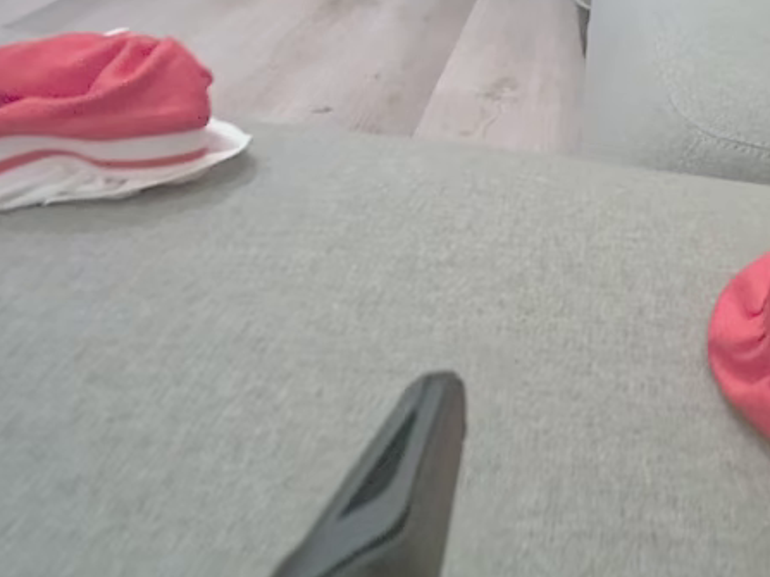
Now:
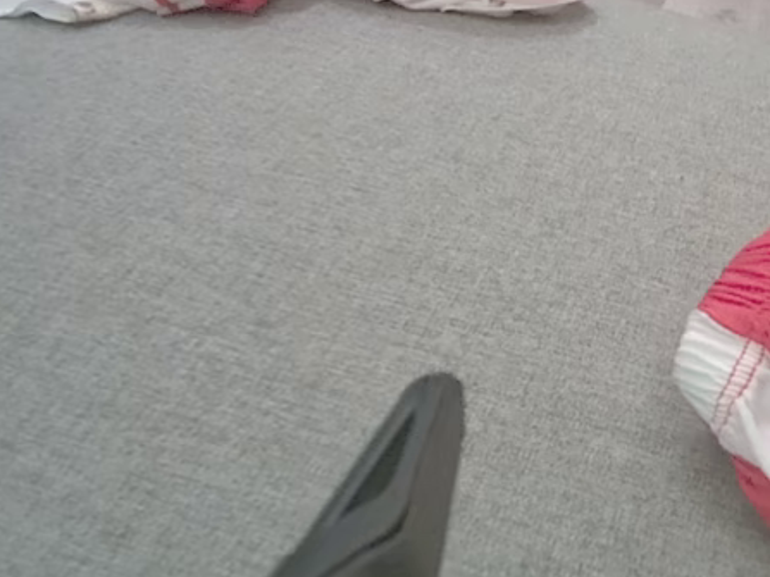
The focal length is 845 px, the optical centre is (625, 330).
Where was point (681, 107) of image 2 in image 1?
[337, 283]
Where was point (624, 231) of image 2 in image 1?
[229, 494]
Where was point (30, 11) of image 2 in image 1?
out of view
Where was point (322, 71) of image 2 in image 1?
out of view
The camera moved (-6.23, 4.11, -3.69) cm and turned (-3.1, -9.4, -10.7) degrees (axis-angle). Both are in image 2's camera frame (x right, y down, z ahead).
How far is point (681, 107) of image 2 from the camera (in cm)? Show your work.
In image 1: (337, 283)
Lens distortion: small
With the camera's turn undone = (337, 283) rotated by (3.1, 9.4, 10.7) degrees = (500, 202)
Parallax in x = 500 − 681 = -181 px
Pixels from centre = 500 − 625 = -125 px
Depth = (focal length × move right − pixels from centre × move ahead) / parallax = (845 × (-6.23) − (-125) × (-3.69)) / (-181) = (-5264.35 − 461.25) / (-181) = -5725.6 / (-181) = 31.6 cm
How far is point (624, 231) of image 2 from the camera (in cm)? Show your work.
In image 1: (229, 494)
Lens distortion: small
With the camera's turn undone = (229, 494) rotated by (3.1, 9.4, 10.7) degrees = (371, 380)
Parallax in x = 371 − 624 = -253 px
Pixels from centre = 371 − 625 = -254 px
Depth = (focal length × move right − pixels from centre × move ahead) / parallax = (845 × (-6.23) − (-254) × (-3.69)) / (-253) = (-5264.35 − 937.26) / (-253) = -6201.61 / (-253) = 24.5 cm
